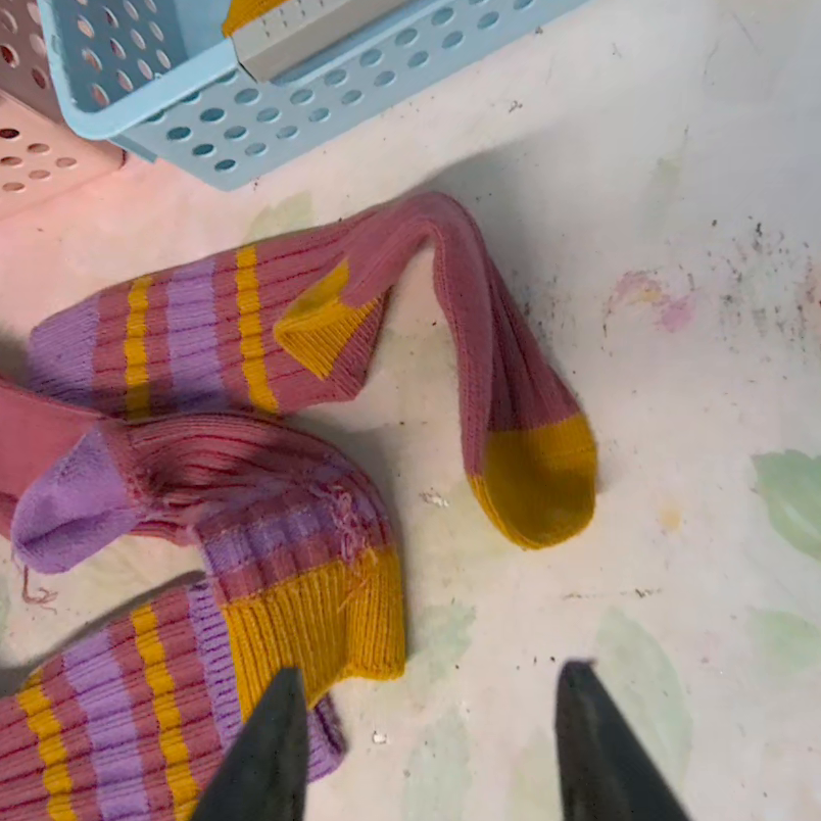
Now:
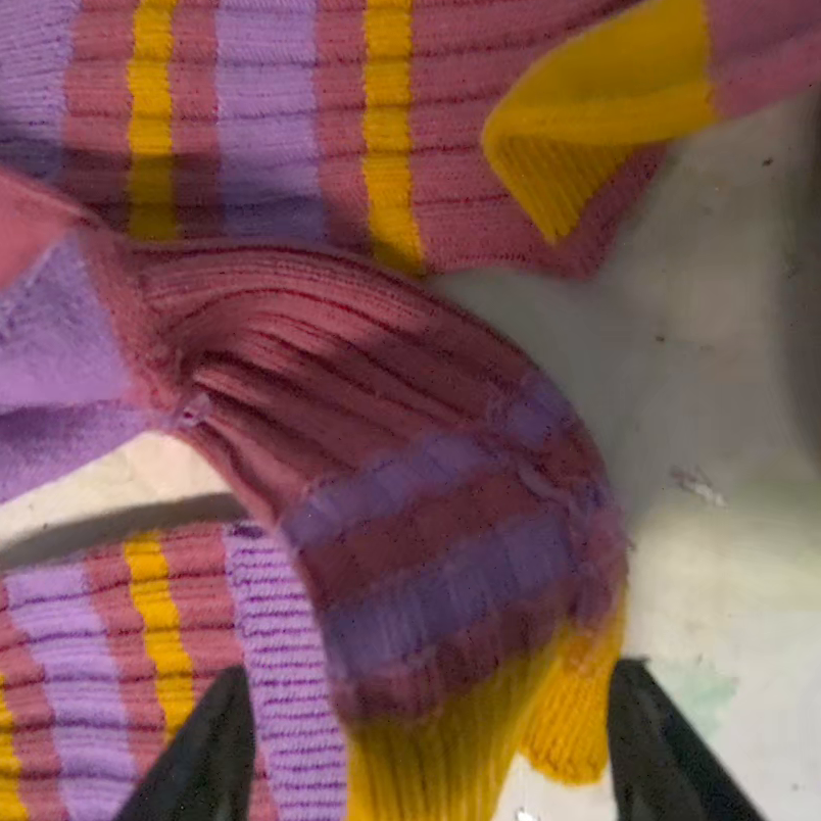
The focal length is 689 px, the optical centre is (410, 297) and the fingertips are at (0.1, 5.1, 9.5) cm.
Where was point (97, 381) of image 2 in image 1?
[109, 490]
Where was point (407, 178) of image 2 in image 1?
[264, 368]
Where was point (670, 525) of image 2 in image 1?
[423, 524]
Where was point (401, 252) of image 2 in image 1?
[267, 407]
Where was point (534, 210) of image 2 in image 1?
[311, 367]
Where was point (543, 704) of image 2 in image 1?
[350, 623]
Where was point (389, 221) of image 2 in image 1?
[258, 392]
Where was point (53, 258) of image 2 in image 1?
[86, 436]
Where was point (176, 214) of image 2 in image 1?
[151, 411]
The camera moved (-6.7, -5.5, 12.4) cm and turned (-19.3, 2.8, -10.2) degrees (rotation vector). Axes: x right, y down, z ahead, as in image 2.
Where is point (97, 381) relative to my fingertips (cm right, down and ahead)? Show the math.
In image 1: (109, 490)
Lens distortion: small, but non-square pixels can throw off triangulation
Depth ≈ 12.8 cm
Right of the camera = (x - centre x) × depth / focal length = (97 - 410) × 12.8 / 689 = -5.8 cm
Down from the camera = (y - centre y) × depth / focal length = (381 - 297) × 12.8 / 689 = 1.6 cm
From the fingertips = (right, down, depth) - fingertips = (-5.8, 1.6, 12.8) - (0.1, 5.1, 9.5) = (-5.9, -3.5, 3.3) cm
Between the fingers? no
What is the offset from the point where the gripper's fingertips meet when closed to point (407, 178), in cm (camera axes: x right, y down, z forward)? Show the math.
In image 1: (264, 368)
Lens distortion: small
Without the rotation = (264, 368) rotated by (19.3, -2.8, 10.2) degrees = (234, 102)
Shift in x = 234 - 407 = -173 px
Pixels from centre = 234 - 410 = -176 px
Depth = (focal length × move right - pixels from centre × move ahead) / shift = (689 × (-6.7) - (-176) × 12.4) / (-173) = (-4616.3 - (-2182.4)) / (-173) = -2433.9 / (-173) = 14.1 cm
Right of the camera = (x - centre x) × depth / focal length = (407 - 410) × 14.1 / 689 = -0.1 cm
Down from the camera = (y - centre y) × depth / focal length = (178 - 297) × 14.1 / 689 = -2.4 cm
From the fingertips = (right, down, depth) - fingertips = (-0.1, -2.4, 14.1) - (0.1, 5.1, 9.5) = (-0.2, -7.5, 4.6) cm
Between the fingers? no
